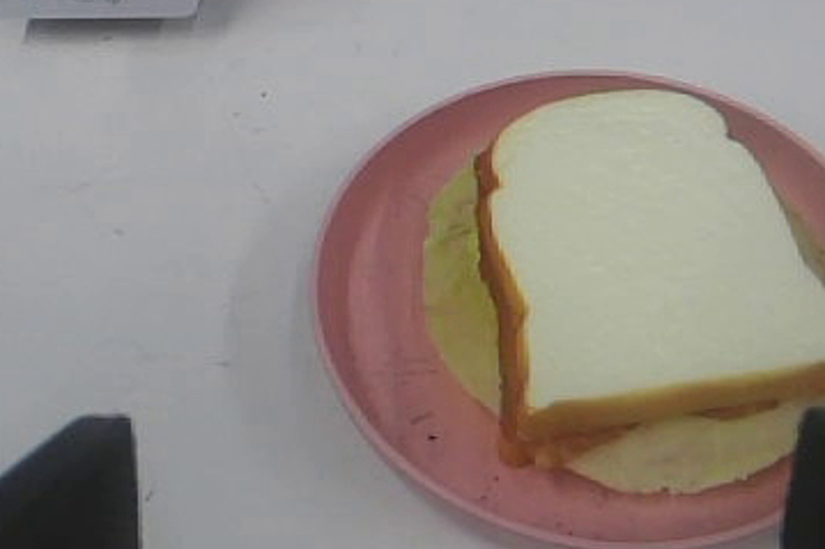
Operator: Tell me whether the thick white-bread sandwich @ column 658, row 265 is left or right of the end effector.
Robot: right
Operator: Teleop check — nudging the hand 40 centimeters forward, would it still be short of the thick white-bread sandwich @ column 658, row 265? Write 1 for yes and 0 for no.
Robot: 0
